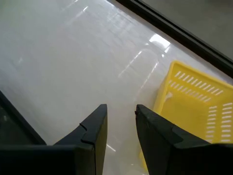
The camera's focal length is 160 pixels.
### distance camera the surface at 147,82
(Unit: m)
0.275

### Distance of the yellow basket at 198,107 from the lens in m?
0.271

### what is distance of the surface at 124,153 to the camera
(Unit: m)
0.224

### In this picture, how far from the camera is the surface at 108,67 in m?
0.270

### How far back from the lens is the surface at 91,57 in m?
0.270

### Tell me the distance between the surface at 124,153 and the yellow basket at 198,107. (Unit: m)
0.147

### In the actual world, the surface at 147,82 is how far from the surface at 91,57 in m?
0.105

